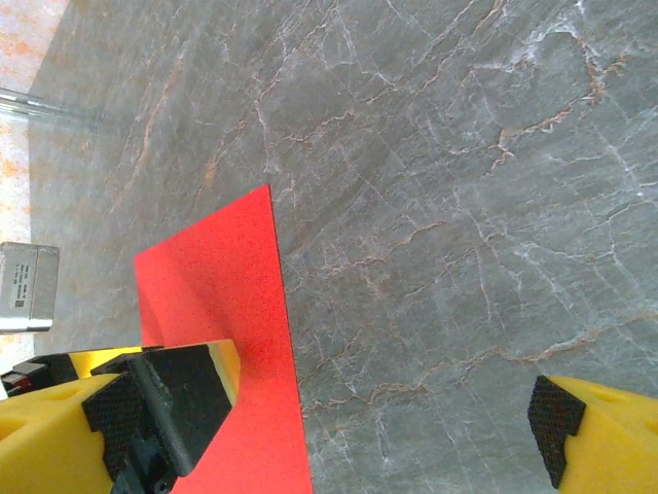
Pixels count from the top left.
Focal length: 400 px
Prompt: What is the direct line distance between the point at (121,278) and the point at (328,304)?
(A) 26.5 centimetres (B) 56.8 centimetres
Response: A

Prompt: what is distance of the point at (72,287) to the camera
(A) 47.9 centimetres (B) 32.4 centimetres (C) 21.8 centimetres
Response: A

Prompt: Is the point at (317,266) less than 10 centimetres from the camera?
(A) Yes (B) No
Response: B

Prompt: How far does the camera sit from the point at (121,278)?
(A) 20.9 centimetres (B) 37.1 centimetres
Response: B

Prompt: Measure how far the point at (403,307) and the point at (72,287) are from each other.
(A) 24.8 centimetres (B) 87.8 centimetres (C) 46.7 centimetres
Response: C

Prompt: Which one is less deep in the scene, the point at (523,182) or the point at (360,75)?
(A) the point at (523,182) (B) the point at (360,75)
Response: A

